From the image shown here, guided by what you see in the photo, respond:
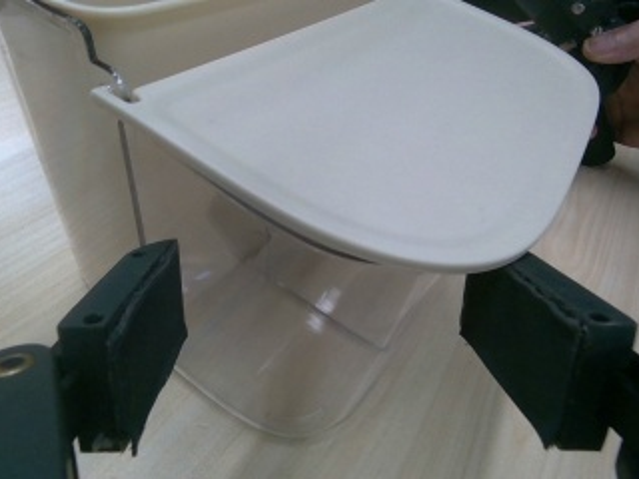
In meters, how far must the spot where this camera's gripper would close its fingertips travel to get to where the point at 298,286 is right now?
0.109

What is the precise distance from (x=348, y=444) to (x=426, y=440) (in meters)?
0.033

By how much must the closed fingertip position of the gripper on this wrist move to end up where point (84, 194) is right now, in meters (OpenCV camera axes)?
(-0.071, -0.021, 0.013)

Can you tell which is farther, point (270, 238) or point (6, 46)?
point (270, 238)

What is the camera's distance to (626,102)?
32.9 centimetres

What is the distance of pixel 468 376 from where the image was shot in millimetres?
204

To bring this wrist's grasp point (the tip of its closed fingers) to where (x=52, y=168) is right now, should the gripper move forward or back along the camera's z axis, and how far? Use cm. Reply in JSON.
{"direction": "forward", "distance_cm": 2.0}

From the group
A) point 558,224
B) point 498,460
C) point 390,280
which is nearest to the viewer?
point 498,460

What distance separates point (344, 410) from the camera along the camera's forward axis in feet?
0.590

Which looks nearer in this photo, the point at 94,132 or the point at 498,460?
the point at 94,132

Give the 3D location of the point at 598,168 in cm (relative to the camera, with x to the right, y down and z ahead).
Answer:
(22.3, -5.7, 36.7)

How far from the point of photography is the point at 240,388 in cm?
17.7

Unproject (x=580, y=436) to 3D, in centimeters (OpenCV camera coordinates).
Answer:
(4.3, 3.3, 7.5)

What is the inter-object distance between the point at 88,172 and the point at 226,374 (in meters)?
0.101

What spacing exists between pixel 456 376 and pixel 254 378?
9.2 centimetres

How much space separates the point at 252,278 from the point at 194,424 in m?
0.077

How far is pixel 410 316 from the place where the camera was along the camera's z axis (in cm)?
22.2

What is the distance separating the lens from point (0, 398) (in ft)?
0.176

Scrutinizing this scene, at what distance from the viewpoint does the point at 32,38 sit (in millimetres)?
95

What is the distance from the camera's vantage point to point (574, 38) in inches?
11.03

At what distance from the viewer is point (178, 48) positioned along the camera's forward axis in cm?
8.6

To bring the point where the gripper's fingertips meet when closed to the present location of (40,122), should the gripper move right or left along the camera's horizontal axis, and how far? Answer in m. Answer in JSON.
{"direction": "left", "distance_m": 0.081}

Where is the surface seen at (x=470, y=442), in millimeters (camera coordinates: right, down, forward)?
(61, 83, 182)

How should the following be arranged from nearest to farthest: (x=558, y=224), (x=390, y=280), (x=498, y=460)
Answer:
(x=498, y=460) → (x=390, y=280) → (x=558, y=224)

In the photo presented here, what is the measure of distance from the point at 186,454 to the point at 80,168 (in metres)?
0.108

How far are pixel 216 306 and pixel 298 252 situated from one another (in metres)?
0.056
